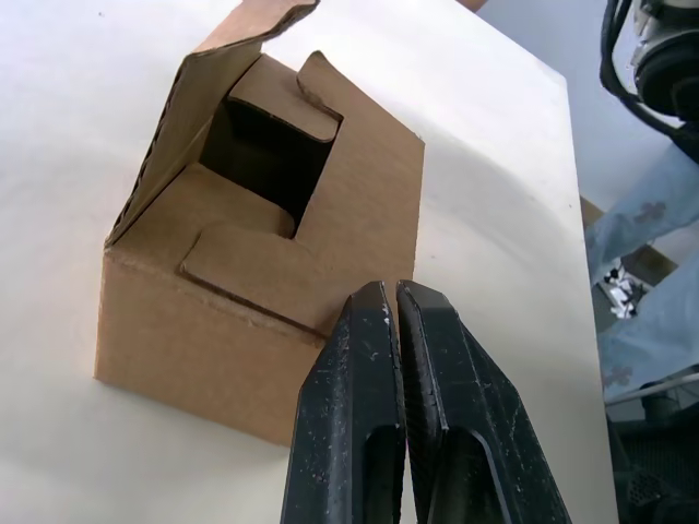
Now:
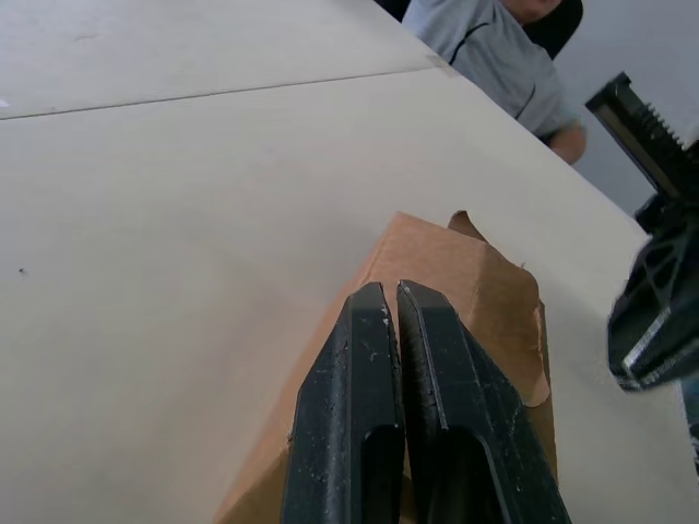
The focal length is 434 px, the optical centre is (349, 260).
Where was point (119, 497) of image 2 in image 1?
out of view
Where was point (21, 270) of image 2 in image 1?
out of view
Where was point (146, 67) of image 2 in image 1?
out of view
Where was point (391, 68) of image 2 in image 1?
out of view
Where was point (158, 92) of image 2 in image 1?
out of view
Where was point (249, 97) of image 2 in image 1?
out of view
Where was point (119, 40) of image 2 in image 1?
out of view
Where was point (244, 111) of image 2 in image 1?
out of view
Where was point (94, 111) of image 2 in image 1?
out of view
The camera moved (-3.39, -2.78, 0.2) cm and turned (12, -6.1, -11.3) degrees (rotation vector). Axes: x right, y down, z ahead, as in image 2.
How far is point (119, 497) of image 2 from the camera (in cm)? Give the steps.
Match in image 1: out of view, so can't triangulate
Estimated depth ≈ 11.5 cm
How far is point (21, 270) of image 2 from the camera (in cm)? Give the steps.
Match in image 1: out of view, so can't triangulate
Estimated depth ≈ 14.4 cm
